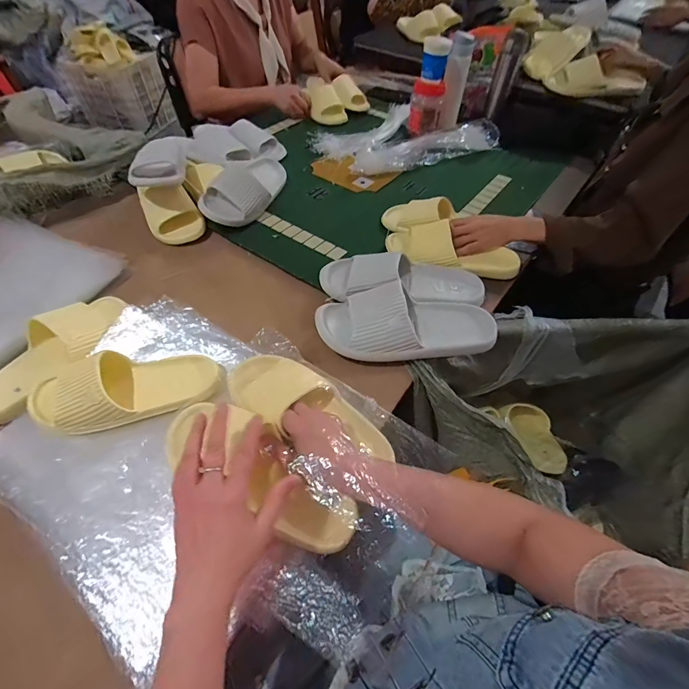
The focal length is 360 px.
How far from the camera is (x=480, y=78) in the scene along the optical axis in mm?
1132

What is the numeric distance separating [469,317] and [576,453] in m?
0.391

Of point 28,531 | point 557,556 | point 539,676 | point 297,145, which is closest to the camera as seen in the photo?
point 539,676

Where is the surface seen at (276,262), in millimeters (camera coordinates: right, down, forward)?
(-139, -168, 741)

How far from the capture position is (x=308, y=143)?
1.019m

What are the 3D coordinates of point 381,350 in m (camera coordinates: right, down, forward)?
(0.057, 0.009, 0.567)

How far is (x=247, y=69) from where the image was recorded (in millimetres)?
1178

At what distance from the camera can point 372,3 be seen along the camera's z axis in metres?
1.510

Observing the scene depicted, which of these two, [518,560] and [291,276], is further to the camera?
[291,276]

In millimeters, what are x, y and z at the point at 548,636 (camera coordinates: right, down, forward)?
(134, 192, 237)

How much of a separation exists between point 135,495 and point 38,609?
141 millimetres

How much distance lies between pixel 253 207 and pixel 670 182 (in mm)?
919

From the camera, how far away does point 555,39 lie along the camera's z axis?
109.9 centimetres

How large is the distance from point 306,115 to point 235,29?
1.077 feet

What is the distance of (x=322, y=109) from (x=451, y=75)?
1.310 feet

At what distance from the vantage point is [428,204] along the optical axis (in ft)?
2.471

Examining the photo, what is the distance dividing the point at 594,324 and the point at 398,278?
1.169ft

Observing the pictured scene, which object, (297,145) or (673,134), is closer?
(673,134)

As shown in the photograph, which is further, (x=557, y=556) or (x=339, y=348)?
(x=339, y=348)

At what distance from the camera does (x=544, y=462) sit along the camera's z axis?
68.5cm

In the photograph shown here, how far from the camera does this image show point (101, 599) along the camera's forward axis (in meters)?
0.375

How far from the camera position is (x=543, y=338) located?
63.2cm

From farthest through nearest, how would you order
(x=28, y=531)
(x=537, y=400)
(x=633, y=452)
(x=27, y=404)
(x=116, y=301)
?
(x=537, y=400)
(x=633, y=452)
(x=116, y=301)
(x=27, y=404)
(x=28, y=531)
